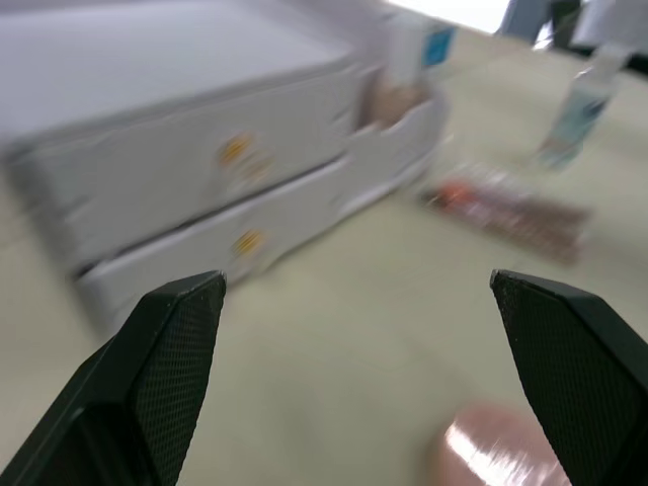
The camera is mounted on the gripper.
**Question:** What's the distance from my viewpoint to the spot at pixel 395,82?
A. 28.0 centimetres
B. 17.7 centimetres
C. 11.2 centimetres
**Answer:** A. 28.0 centimetres

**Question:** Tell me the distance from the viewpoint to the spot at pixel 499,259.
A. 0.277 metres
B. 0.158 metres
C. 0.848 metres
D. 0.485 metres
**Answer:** A. 0.277 metres

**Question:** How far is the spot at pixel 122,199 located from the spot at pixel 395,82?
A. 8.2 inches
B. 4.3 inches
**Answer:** A. 8.2 inches

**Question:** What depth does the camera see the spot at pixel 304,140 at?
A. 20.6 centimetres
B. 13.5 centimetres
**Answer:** A. 20.6 centimetres

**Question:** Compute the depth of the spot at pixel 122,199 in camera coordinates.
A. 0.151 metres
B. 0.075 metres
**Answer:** A. 0.151 metres

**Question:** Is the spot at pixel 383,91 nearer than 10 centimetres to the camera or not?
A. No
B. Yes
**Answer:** A. No

